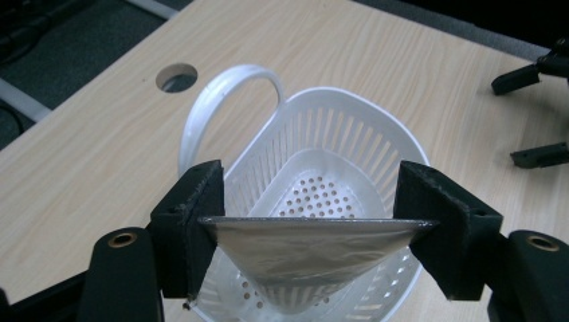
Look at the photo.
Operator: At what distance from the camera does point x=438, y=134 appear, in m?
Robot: It's about 0.308 meters away.
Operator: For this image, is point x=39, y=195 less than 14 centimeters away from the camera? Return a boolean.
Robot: false
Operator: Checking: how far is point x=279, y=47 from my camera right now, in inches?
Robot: Approximately 14.6 inches.
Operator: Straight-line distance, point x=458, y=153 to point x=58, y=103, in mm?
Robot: About 1402 millimeters.
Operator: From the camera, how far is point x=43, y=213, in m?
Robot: That's 0.262 meters.
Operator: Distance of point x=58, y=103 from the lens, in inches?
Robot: Looks like 45.5 inches.
